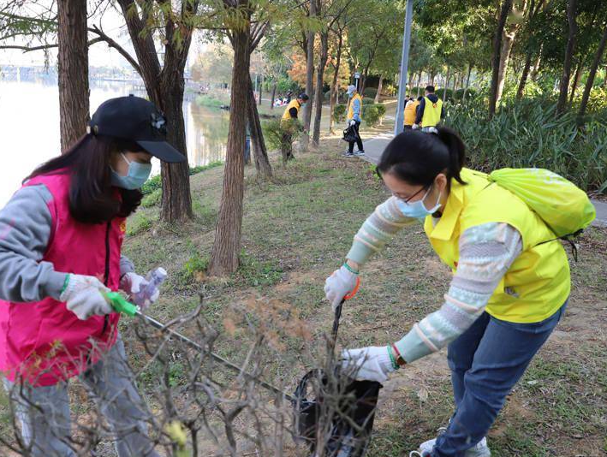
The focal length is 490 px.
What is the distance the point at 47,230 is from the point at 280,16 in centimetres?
334

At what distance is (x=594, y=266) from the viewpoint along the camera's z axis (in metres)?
4.48

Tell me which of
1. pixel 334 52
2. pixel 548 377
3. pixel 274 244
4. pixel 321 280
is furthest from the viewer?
pixel 334 52

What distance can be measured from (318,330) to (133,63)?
4930 mm

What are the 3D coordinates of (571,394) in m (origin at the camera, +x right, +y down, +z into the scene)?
(1.44, 0.90, 2.66)

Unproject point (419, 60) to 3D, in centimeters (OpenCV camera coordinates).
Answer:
(603, -873, 2533)

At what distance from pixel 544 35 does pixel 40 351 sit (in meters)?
11.8

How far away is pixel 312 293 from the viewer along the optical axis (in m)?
4.44

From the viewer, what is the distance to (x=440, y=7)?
35.7 feet

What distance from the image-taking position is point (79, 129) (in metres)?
4.02

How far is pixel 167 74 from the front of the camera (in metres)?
6.46

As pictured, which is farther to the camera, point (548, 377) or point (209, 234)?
point (209, 234)

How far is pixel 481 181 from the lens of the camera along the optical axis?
171 centimetres

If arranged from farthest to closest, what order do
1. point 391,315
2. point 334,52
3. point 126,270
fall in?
point 334,52 > point 391,315 > point 126,270

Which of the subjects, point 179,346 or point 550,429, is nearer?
point 179,346

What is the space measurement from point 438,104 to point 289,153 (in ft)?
11.0

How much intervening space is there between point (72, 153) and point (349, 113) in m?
10.2

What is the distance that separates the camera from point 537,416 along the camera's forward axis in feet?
8.28

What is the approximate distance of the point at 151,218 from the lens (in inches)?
321

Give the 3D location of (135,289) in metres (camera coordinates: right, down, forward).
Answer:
(-0.70, 0.25, 2.01)

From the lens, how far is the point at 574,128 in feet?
25.2

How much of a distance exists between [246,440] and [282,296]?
6.75ft

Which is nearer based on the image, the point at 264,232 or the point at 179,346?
the point at 179,346
